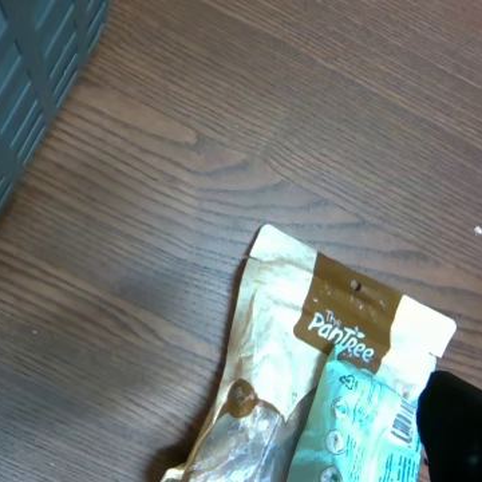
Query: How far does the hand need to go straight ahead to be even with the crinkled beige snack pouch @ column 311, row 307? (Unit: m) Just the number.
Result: 0.163
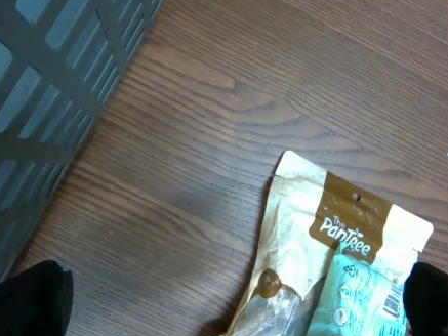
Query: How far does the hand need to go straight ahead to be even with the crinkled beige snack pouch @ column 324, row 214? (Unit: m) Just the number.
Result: 0.163
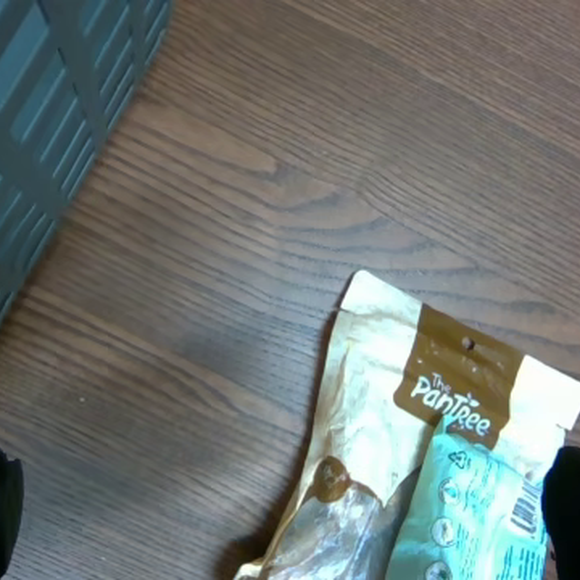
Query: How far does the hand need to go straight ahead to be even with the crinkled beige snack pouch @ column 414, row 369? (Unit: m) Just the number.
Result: 0.163
